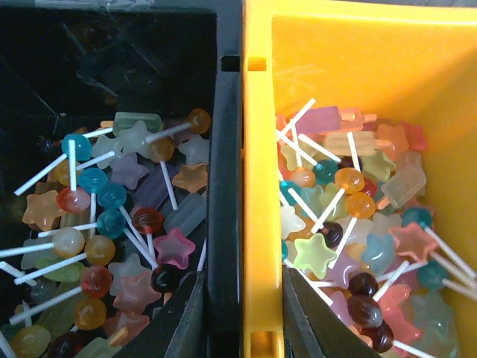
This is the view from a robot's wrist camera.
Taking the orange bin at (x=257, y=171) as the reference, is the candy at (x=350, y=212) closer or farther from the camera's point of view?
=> farther
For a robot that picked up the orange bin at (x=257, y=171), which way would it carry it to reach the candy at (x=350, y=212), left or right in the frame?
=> right
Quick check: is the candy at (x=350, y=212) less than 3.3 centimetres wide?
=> yes
